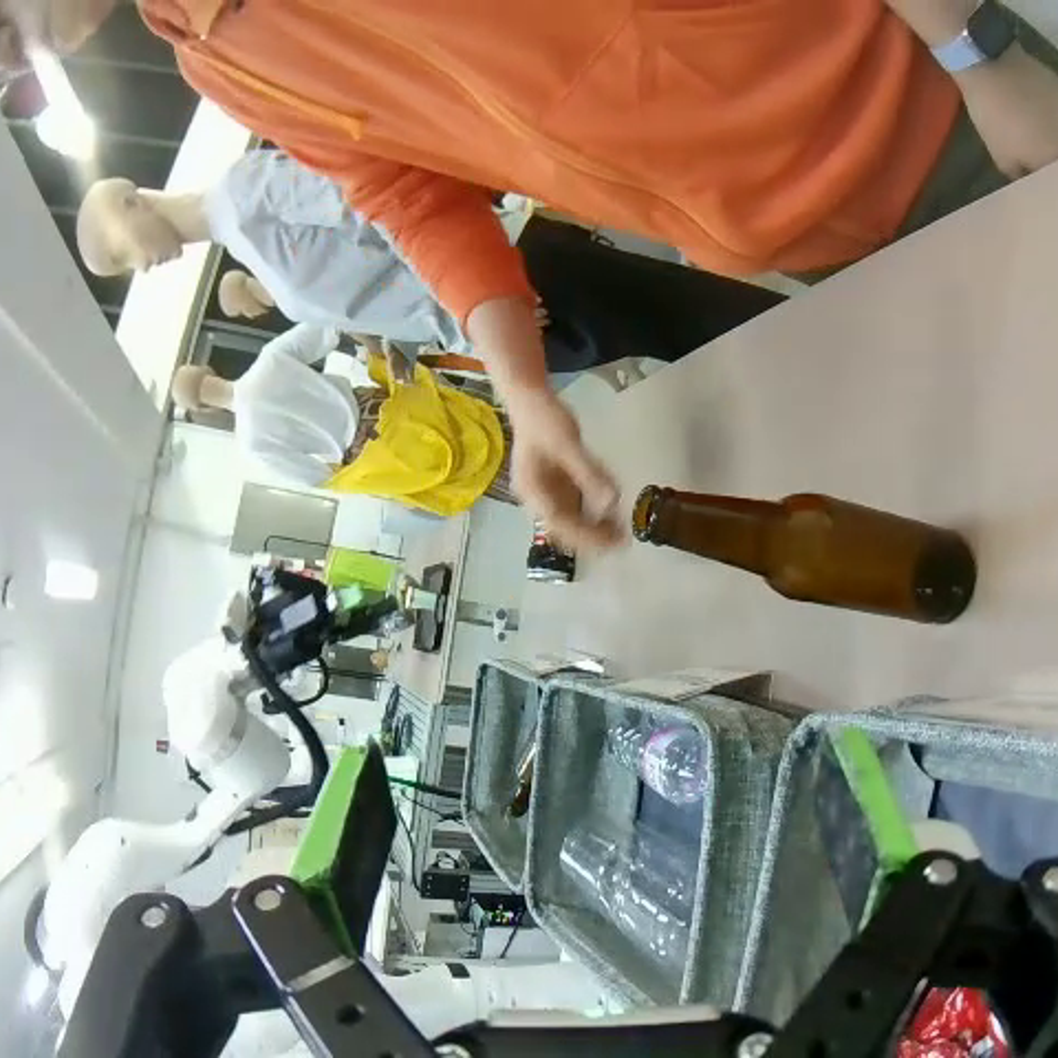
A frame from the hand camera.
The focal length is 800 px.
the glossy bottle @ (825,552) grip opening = 2.1 inches
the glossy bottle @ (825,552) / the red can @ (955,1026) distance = 9.3 inches
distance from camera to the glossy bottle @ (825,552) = 14.4 inches
